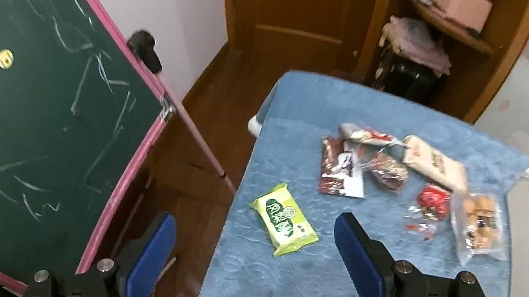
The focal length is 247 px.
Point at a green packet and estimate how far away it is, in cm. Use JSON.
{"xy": [284, 224], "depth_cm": 23.9}
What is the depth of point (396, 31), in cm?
88.8
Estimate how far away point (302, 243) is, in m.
0.235
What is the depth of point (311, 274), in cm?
22.0
